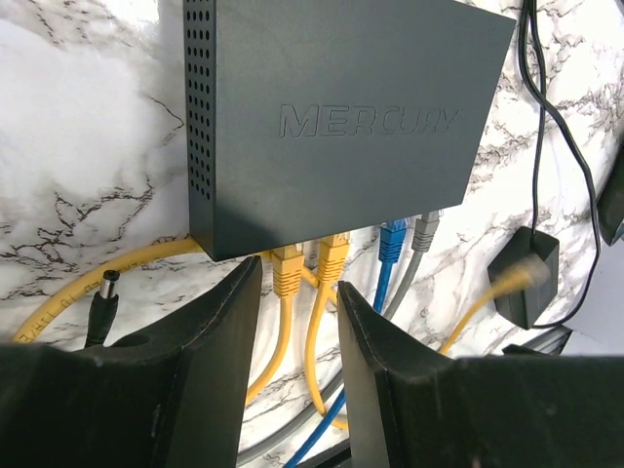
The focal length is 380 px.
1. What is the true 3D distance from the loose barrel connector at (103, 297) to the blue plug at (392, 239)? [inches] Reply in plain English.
Best guess: 5.7 inches.
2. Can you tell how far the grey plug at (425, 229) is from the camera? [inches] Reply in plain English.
9.1 inches, roughly.
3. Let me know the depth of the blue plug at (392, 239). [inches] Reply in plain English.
That's 8.4 inches.
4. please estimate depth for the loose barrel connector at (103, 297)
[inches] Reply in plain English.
The depth is 5.4 inches.
